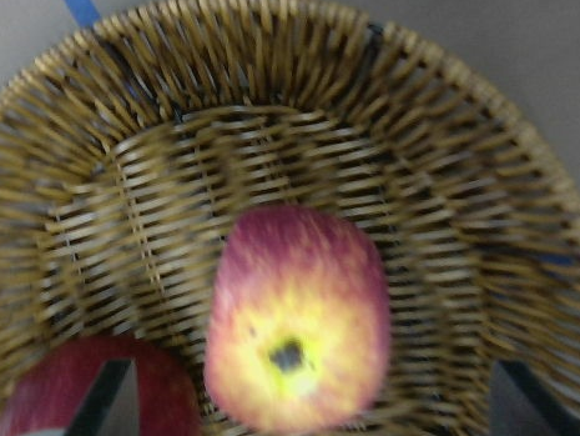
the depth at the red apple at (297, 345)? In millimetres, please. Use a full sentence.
The depth of the red apple at (297, 345) is 167 millimetres.
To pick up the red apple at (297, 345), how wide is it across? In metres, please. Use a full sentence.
The real width of the red apple at (297, 345) is roughly 0.053 metres.
